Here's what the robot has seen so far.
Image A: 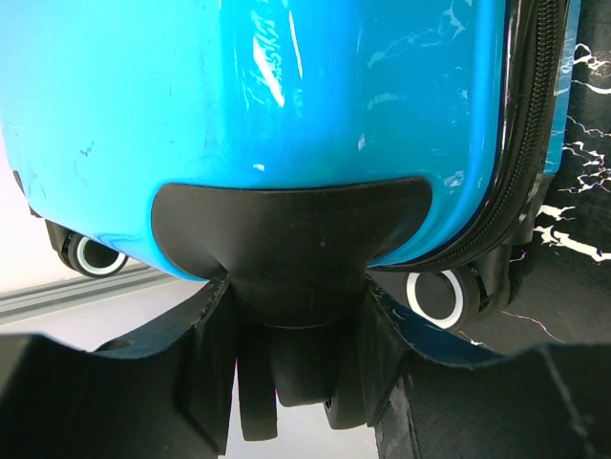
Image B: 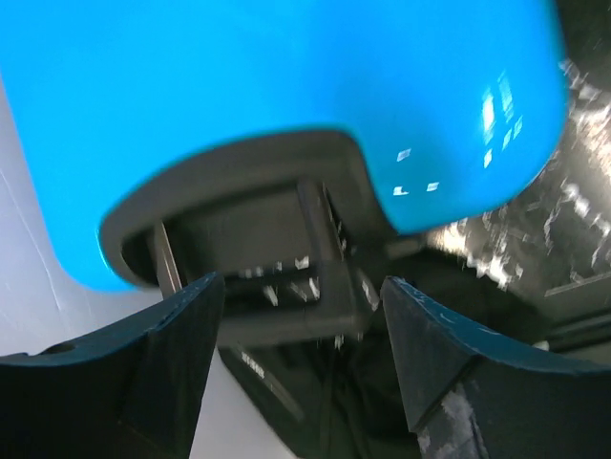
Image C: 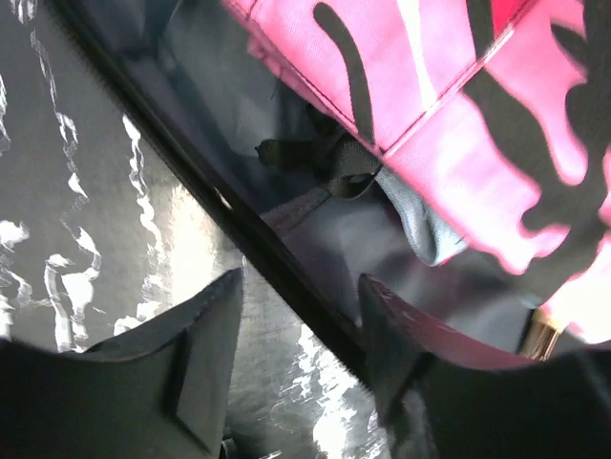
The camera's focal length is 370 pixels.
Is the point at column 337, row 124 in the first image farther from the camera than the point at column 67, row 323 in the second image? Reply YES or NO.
NO

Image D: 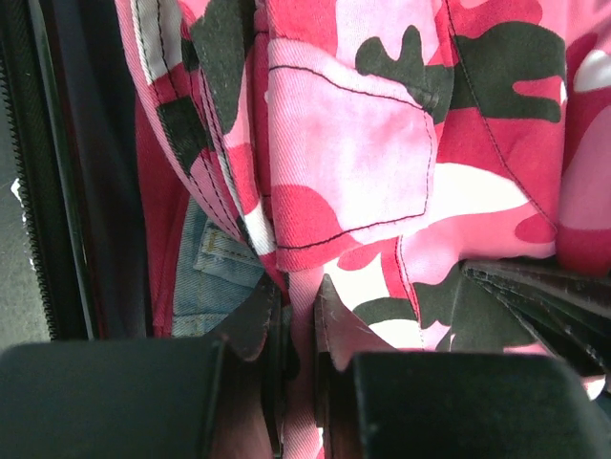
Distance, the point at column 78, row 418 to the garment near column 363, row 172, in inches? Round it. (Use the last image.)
About 5 in

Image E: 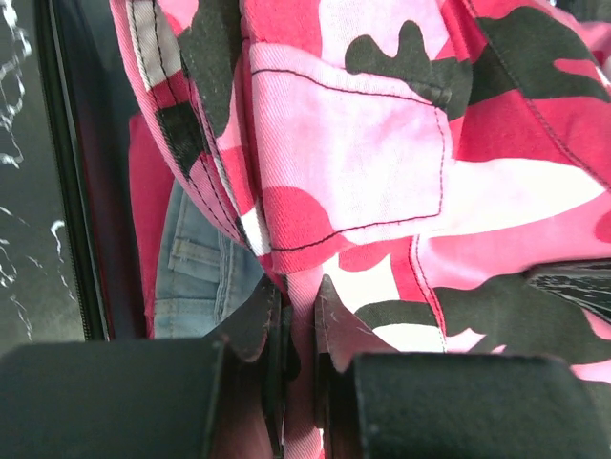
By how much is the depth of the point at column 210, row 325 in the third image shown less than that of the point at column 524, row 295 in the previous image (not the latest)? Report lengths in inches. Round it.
4 in

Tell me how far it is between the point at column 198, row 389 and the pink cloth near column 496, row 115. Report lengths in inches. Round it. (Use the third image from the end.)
About 6 in

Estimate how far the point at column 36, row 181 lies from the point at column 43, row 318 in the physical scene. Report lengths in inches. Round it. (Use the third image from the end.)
About 3 in

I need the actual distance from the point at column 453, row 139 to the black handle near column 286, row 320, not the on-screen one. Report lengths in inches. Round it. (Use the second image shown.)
About 5 in

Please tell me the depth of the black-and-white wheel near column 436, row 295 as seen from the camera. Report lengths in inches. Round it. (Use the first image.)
About 10 in

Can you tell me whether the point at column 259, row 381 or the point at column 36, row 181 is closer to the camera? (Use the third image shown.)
The point at column 36, row 181

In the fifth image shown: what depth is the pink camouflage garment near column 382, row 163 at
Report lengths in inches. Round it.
About 6 in

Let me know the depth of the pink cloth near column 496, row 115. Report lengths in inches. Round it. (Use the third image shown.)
About 6 in

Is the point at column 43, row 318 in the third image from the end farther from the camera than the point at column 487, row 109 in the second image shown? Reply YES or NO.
YES

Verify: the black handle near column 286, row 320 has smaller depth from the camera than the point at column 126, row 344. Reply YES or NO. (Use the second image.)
NO

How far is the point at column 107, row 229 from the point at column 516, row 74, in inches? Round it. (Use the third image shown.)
About 9 in

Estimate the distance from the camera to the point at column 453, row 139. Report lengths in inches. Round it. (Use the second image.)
About 7 in

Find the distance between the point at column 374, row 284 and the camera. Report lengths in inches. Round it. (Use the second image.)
About 15 in

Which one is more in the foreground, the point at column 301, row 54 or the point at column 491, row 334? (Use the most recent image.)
The point at column 301, row 54

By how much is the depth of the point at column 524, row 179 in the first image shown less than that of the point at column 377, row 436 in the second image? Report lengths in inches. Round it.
9 in

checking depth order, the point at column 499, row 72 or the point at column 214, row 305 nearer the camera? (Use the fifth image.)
The point at column 499, row 72

